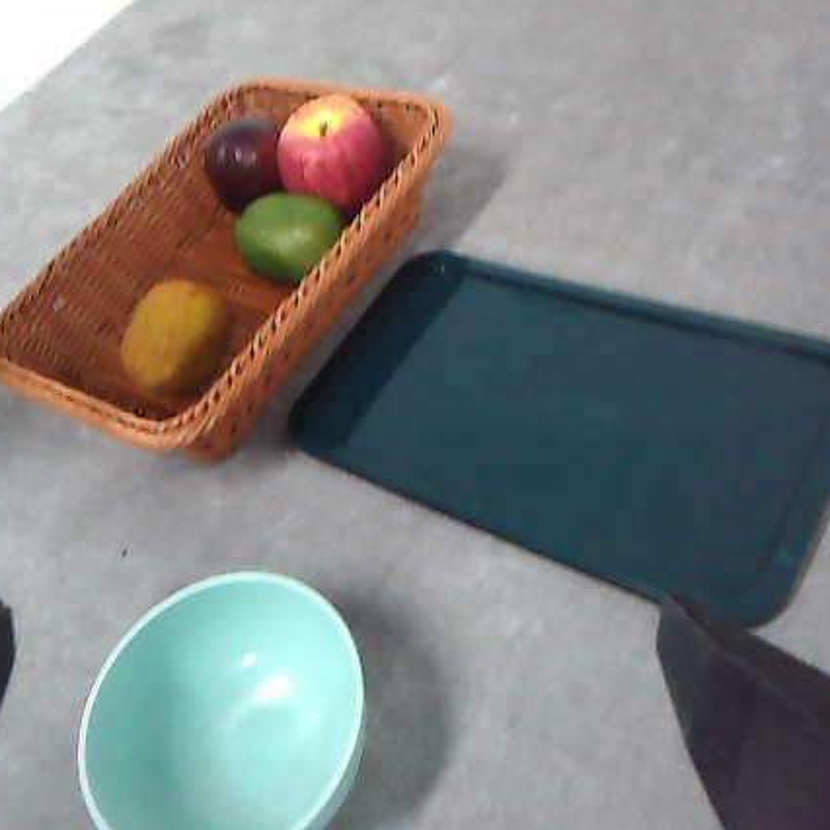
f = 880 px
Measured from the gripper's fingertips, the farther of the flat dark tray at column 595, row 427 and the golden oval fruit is the golden oval fruit.
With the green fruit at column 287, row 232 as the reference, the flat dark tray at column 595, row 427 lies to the right in the picture.
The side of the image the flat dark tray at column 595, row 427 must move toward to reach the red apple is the left.
